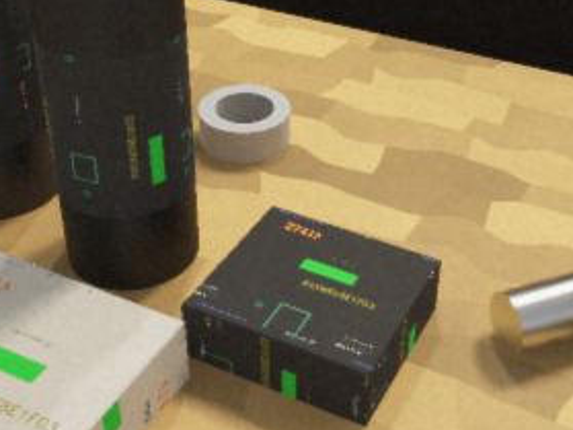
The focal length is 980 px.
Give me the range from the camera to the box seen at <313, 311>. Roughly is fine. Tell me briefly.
Depth: 15 inches.
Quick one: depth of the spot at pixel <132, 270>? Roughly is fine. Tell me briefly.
Close to 17 inches.
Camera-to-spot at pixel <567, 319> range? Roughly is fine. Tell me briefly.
Looks like 16 inches.
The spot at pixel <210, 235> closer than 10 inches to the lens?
No.
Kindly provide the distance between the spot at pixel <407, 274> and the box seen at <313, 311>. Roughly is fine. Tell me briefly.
Around 2 inches.
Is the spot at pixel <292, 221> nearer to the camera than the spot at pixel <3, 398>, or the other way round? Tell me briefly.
The spot at pixel <3, 398>.
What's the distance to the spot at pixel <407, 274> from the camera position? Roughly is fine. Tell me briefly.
Estimated at 16 inches.
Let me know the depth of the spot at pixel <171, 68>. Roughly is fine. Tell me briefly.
Looks like 15 inches.
